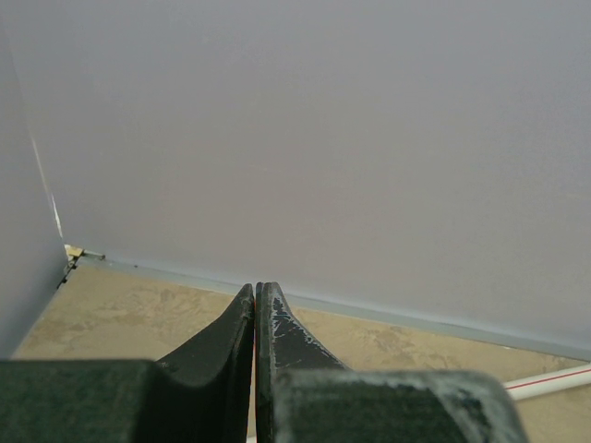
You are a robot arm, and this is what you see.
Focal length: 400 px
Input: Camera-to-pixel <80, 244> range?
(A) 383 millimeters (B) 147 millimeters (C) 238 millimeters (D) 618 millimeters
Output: (D)
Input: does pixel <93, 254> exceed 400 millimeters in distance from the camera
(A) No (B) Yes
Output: (B)
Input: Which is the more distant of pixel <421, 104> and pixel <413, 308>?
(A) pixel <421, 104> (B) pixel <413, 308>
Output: (B)
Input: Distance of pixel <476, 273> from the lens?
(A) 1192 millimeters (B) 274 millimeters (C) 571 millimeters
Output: (C)
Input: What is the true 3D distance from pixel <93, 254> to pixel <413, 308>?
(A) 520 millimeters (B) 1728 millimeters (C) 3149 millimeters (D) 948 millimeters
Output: (A)
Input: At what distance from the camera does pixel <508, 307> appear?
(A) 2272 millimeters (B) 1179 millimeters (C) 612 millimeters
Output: (C)
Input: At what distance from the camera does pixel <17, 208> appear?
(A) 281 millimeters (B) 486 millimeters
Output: (B)
